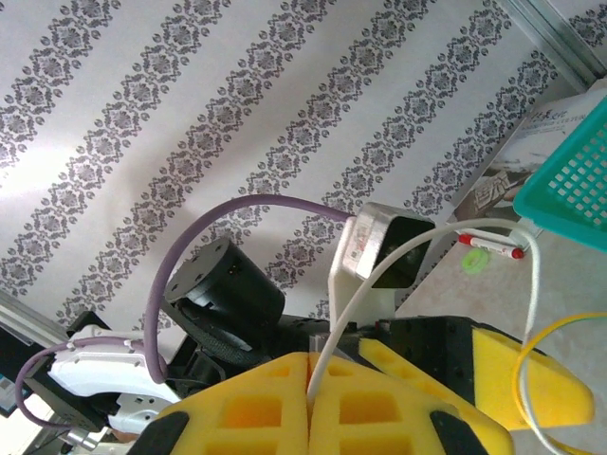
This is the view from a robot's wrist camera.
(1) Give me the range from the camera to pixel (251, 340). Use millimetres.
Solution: Around 241 millimetres.
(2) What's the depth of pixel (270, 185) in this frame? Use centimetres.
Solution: Around 71 centimetres.
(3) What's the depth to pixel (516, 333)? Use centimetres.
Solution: Around 46 centimetres.
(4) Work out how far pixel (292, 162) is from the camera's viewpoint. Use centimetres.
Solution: Around 70 centimetres.
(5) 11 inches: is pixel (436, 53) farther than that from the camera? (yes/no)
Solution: Yes.
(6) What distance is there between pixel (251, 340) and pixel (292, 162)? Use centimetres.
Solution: Around 50 centimetres.
